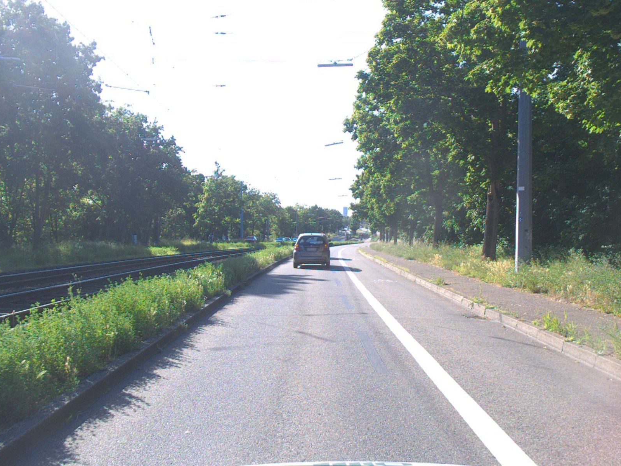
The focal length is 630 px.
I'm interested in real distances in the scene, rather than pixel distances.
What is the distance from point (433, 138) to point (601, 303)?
16.0m

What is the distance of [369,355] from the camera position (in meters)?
7.85

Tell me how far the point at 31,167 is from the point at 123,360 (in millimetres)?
36170

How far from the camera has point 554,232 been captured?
103 feet

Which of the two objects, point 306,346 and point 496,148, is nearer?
point 306,346

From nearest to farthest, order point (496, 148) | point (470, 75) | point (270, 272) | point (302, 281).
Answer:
1. point (470, 75)
2. point (302, 281)
3. point (496, 148)
4. point (270, 272)

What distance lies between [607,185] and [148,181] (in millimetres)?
40667

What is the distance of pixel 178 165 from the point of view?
6117 centimetres

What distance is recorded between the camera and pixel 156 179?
55738 mm

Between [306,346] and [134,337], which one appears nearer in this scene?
[134,337]

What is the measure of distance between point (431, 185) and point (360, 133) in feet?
17.4

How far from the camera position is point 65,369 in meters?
5.78

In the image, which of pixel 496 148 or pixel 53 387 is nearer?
pixel 53 387

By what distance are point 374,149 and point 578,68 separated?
2491 centimetres

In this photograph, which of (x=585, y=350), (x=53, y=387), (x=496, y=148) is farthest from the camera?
(x=496, y=148)

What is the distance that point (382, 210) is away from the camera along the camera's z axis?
57402mm

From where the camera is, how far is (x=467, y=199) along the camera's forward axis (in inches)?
1606

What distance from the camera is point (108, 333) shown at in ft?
22.6

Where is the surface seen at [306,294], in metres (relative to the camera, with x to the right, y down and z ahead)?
(-0.10, 1.45, 15.63)

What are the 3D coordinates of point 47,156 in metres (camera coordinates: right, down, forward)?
(-16.11, -4.47, 38.86)

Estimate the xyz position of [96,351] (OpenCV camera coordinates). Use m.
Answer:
(-2.09, 1.10, 6.20)

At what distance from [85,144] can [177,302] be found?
97.5ft

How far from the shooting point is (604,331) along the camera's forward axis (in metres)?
7.87
